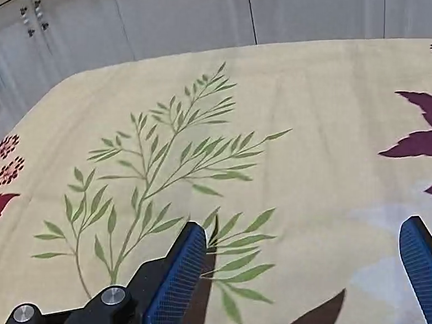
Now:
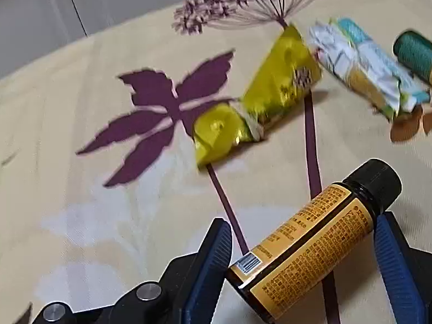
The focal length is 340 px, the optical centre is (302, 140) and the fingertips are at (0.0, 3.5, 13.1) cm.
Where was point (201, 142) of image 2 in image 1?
out of view
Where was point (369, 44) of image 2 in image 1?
out of view
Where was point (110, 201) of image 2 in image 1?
out of view
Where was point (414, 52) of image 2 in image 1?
out of view
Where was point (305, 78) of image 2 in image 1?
out of view
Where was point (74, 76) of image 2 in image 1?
[340, 76]
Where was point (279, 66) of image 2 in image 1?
out of view
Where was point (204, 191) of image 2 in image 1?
out of view
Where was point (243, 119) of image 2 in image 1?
out of view
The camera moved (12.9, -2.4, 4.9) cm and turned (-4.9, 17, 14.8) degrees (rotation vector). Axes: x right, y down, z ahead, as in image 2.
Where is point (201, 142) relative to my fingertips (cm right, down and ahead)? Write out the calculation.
Match in image 1: out of view, so can't triangulate
Depth ≈ 16.9 cm
Right of the camera ≈ -5.2 cm
Down from the camera ≈ 0.1 cm
From the fingertips = (right, down, depth) − fingertips = (-5.2, 0.1, 16.9) − (0.0, 3.5, 13.1) = (-5.2, -3.4, 3.8) cm
Between the fingers? no
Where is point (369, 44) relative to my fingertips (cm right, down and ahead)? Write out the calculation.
Match in image 1: out of view, so can't triangulate
Depth ≈ 21.8 cm
Right of the camera ≈ 4.5 cm
Down from the camera ≈ -6.4 cm
From the fingertips = (right, down, depth) − fingertips = (4.5, -6.4, 21.8) − (0.0, 3.5, 13.1) = (4.5, -9.9, 8.7) cm
Between the fingers? no
